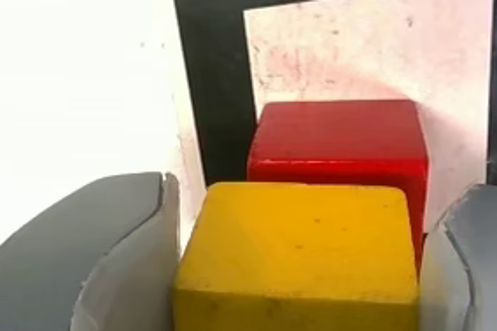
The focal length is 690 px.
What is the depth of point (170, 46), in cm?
18.9
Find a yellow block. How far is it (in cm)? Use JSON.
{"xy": [294, 289], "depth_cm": 11.2}
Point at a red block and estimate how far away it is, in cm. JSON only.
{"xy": [368, 144], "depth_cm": 16.0}
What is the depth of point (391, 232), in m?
0.12
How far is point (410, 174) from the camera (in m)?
0.15
